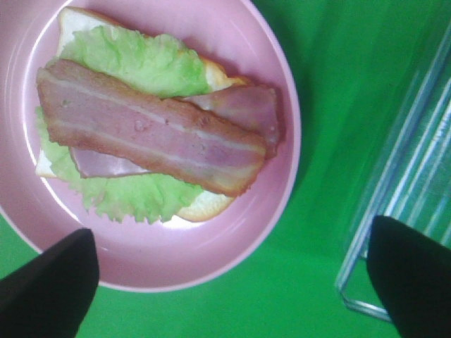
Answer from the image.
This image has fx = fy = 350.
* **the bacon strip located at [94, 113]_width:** 4.1 centimeters
